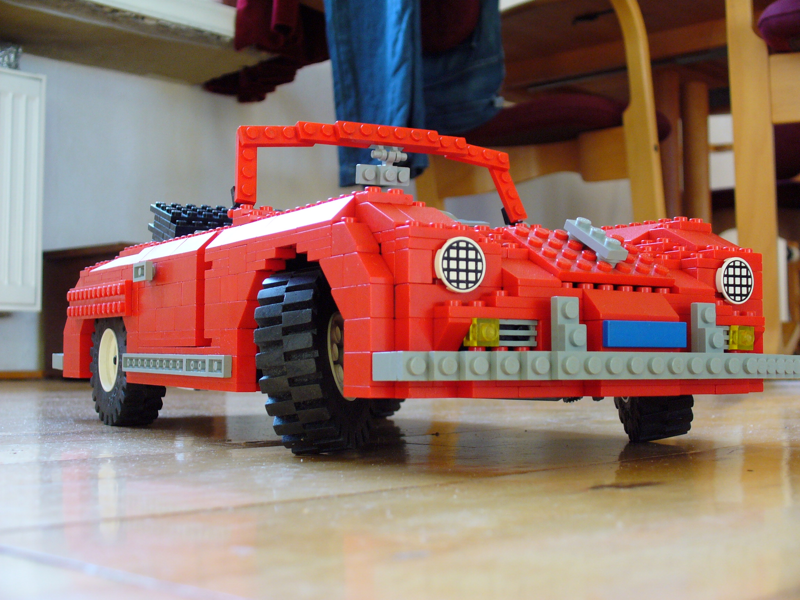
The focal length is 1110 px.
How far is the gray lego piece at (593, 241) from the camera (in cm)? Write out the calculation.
Endpoints: (565, 220), (623, 260)
Physical size ≈ 2.2 cm
Size in the image = sqrt((623 - 565)^2 + (260 - 220)^2) = 70 px
Depth = focal length * physical size / size in the image = 1110 * 2.2 / 70 = 34.9 cm
